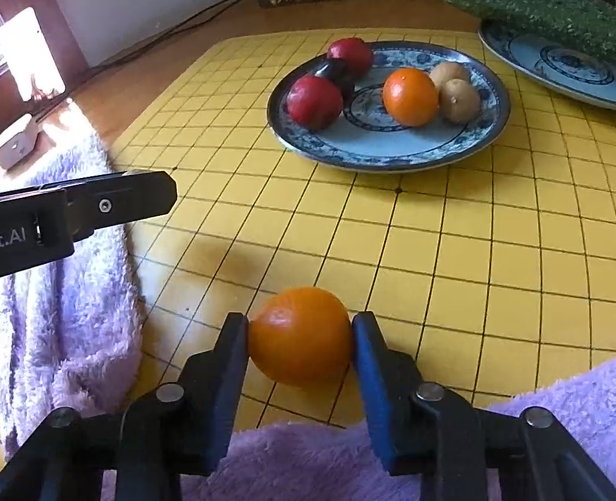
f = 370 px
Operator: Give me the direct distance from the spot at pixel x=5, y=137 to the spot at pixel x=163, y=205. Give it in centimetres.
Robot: 36.1 centimetres
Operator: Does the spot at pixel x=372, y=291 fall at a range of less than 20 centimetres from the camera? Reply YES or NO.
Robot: YES
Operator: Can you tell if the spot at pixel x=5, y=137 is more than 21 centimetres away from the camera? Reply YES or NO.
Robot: YES
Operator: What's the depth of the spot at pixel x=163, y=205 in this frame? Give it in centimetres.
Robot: Around 14.2 centimetres.
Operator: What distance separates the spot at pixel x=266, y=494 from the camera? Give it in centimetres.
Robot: I'd say 8.7 centimetres.
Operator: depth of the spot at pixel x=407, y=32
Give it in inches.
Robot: Roughly 11.3 inches from the viewpoint.
